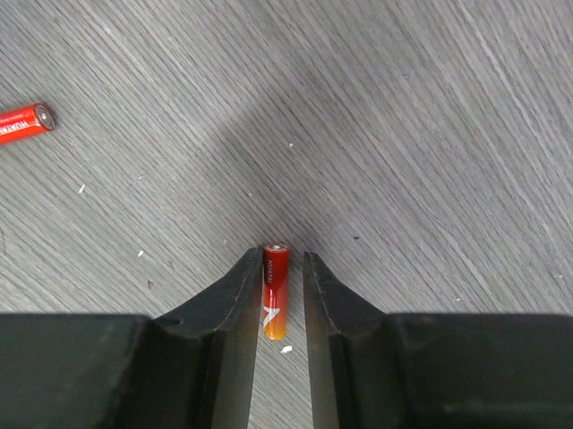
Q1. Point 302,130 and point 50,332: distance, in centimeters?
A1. 11.6

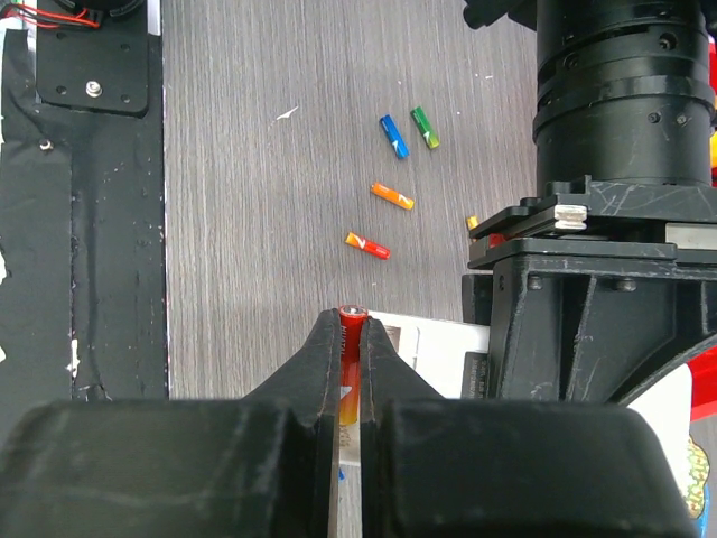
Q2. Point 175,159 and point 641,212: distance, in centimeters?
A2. 31.8

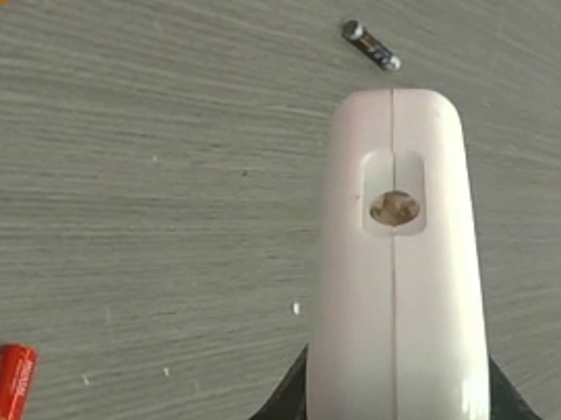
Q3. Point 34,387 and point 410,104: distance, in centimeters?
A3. 19.3

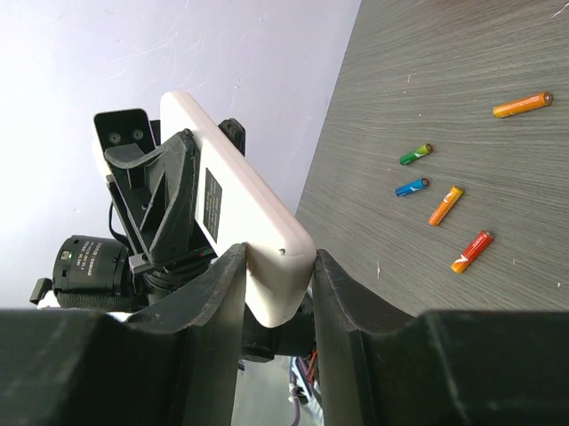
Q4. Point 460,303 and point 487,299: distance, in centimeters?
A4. 2.6

